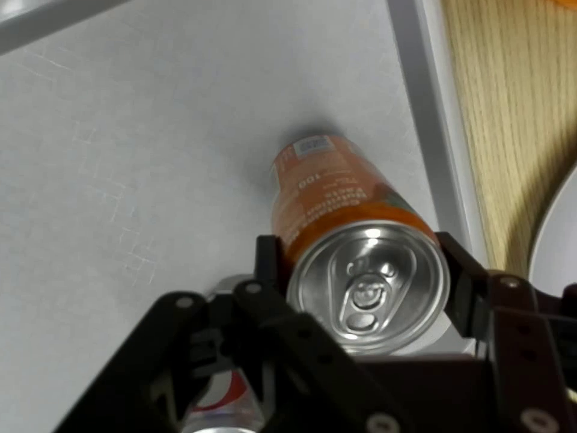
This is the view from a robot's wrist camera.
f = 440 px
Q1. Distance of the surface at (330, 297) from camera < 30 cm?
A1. Yes.

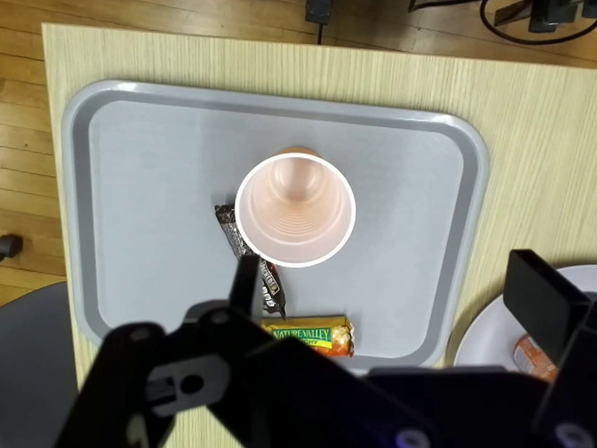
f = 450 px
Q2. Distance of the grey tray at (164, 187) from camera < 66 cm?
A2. Yes.

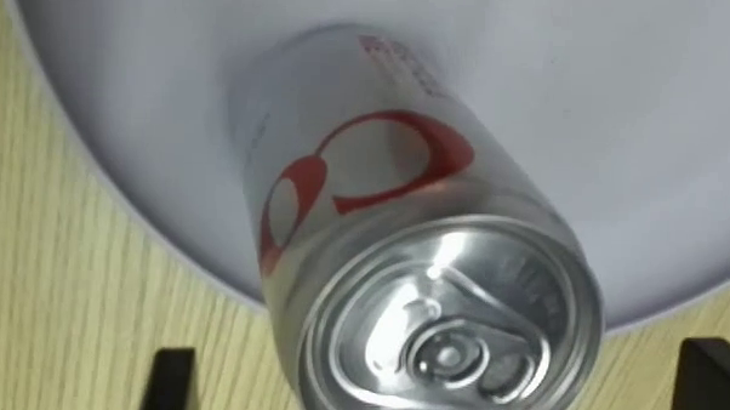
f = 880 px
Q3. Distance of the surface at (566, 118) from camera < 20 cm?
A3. No.

